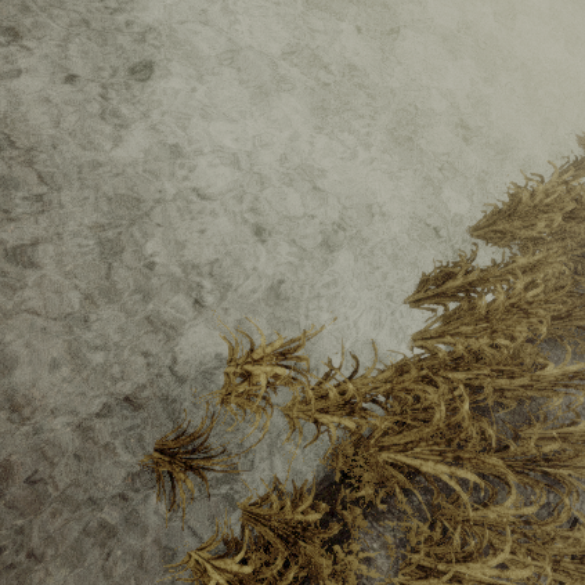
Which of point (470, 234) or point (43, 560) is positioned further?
point (470, 234)

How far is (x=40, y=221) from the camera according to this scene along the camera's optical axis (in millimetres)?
4213

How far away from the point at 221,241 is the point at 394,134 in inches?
157

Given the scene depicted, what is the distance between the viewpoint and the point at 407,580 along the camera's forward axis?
4.66m

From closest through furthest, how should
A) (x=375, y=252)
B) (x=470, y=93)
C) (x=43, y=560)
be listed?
(x=43, y=560) < (x=375, y=252) < (x=470, y=93)

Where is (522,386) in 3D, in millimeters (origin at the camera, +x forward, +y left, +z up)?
(5928, -2930, -1142)

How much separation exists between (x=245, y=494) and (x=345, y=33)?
718 centimetres

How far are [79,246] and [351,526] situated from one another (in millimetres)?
4018

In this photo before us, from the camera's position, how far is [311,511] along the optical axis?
15.3ft

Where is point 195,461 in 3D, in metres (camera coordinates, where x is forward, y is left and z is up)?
(3.68, 0.77, -1.29)

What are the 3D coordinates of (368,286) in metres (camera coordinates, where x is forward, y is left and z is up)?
(6.28, -1.07, 0.13)

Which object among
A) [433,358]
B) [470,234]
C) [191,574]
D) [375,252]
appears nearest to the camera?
[191,574]

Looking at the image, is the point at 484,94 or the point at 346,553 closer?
the point at 346,553

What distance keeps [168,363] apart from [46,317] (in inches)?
48.2

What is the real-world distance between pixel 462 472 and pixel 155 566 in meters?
2.83

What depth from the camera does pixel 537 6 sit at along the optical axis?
1223 cm

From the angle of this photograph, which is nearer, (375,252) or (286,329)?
(286,329)

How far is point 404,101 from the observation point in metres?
7.74

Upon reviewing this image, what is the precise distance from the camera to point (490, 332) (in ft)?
17.4

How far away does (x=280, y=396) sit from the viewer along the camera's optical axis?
521 cm

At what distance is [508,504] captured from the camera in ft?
15.3

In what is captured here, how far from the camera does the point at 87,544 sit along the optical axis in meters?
4.00

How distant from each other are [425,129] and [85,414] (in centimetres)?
703
